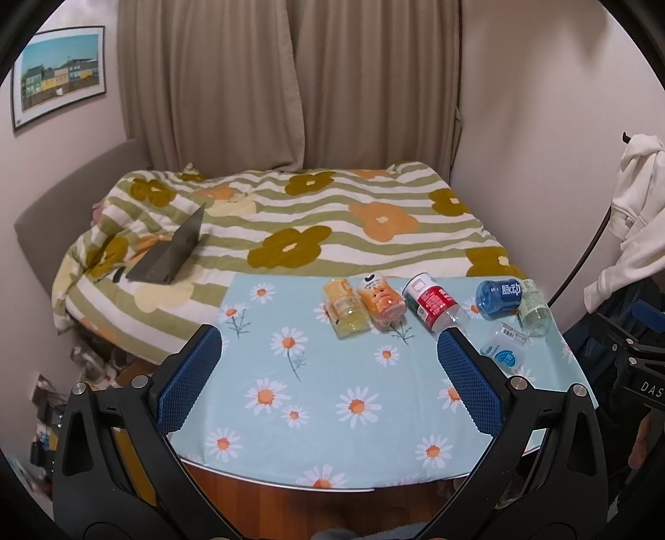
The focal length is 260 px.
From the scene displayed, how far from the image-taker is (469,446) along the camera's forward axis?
0.796ft

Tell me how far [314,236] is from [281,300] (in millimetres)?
470

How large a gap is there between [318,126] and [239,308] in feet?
4.339

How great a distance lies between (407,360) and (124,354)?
108.7 cm

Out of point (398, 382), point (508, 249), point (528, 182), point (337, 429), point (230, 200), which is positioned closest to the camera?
point (337, 429)

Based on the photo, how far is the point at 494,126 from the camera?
3.148 ft

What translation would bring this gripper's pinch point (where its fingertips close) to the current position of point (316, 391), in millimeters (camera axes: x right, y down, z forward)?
(-21, 166, 204)

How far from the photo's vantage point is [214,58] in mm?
1060

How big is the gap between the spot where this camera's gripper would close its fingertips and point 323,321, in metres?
0.318

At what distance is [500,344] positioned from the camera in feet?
1.065

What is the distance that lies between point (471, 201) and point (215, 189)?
1.427 metres

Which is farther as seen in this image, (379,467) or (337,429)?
(337,429)

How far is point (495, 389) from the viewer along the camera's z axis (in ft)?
0.207

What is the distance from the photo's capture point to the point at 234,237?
0.970 m

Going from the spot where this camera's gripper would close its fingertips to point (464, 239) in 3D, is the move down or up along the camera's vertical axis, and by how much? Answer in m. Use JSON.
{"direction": "up", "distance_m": 0.089}

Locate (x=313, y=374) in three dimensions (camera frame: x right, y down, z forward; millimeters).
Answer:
(-27, 182, 358)

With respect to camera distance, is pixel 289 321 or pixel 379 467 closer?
pixel 379 467

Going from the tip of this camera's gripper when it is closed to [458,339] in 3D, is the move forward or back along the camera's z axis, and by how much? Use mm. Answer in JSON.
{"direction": "back", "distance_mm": 35}

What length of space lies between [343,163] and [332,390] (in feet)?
4.783

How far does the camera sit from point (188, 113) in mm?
1279

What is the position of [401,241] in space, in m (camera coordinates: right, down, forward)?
(0.264, -0.046, 0.931)

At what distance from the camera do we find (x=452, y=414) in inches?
11.37

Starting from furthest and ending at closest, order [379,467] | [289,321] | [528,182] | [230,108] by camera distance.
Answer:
[230,108]
[528,182]
[289,321]
[379,467]

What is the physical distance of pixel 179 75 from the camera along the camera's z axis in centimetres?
110.0

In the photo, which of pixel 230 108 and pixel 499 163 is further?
pixel 230 108

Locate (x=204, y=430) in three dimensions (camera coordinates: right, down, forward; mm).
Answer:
(-179, 251, 266)

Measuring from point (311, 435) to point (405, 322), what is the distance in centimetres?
25.0
